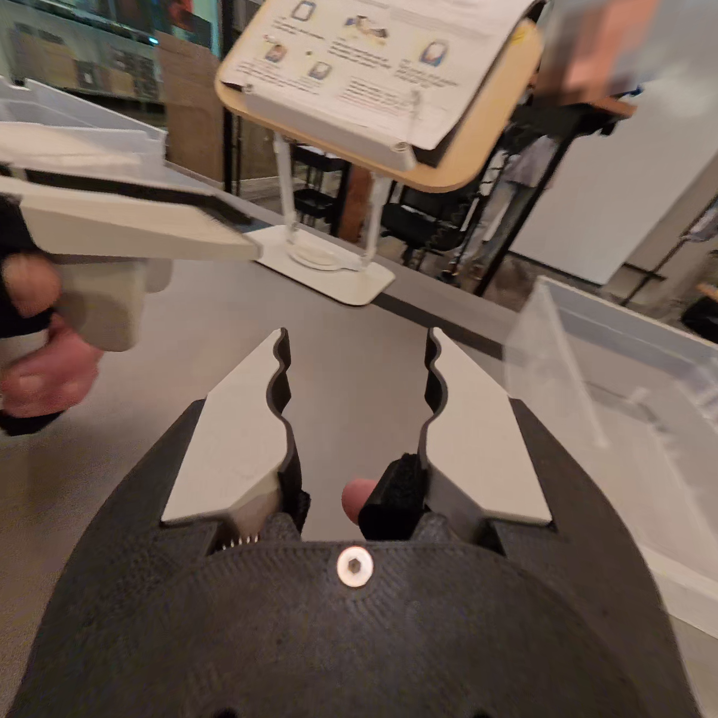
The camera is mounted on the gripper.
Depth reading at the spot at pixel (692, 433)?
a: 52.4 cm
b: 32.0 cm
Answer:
b
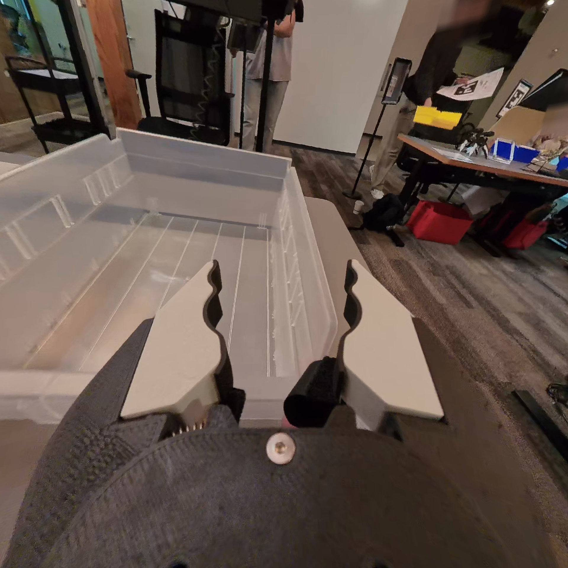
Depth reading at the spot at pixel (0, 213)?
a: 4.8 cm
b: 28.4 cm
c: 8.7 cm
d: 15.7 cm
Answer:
d
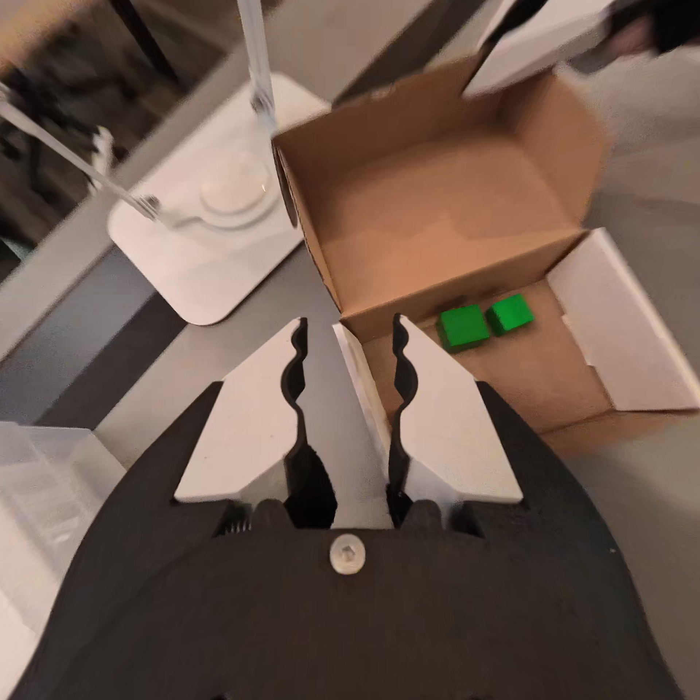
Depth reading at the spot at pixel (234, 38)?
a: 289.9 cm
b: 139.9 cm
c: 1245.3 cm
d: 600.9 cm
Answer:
b
